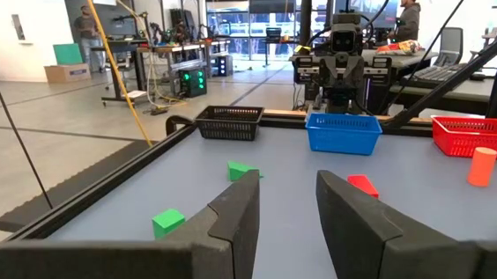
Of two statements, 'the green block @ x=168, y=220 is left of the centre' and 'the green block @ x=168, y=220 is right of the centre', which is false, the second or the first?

the second

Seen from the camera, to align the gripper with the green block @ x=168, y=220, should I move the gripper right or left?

left

